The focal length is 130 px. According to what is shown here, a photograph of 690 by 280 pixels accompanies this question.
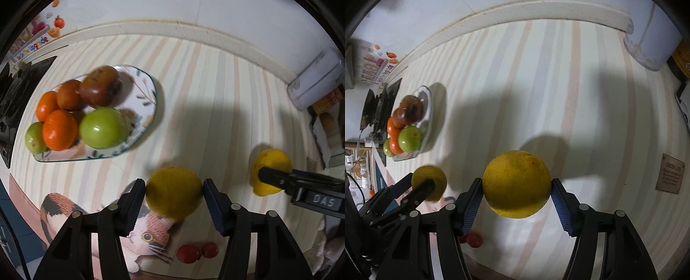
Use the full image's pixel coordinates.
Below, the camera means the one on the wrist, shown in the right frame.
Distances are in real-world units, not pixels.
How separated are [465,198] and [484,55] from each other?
22.0 cm

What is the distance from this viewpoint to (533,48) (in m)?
0.16

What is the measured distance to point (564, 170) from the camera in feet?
0.46

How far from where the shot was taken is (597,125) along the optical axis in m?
0.13

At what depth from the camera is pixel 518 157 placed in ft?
0.31

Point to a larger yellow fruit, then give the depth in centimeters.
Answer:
[516,185], 8.4 centimeters

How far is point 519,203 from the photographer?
8.5cm

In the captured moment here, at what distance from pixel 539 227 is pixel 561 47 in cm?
24.4

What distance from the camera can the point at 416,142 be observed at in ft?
0.62

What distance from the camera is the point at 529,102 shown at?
0.16m

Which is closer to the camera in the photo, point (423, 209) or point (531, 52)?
point (531, 52)

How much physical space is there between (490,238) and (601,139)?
205 millimetres

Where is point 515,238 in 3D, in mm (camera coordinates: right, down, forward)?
(0, 128, 154)

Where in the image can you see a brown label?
(670, 175)

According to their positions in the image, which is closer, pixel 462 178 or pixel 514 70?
pixel 514 70

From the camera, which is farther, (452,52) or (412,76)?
(412,76)

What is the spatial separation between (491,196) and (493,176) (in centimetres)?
1.5

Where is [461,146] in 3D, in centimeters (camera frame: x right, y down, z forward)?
(-8.4, 0.0, 19.0)

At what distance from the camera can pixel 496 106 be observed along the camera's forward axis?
0.17 m
